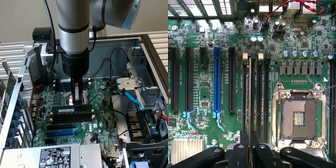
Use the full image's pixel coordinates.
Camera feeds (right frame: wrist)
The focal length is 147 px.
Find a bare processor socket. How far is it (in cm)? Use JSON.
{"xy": [299, 118], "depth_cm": 20.8}
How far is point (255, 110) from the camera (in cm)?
20.8
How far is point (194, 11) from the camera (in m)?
0.193
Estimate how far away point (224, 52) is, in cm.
21.1
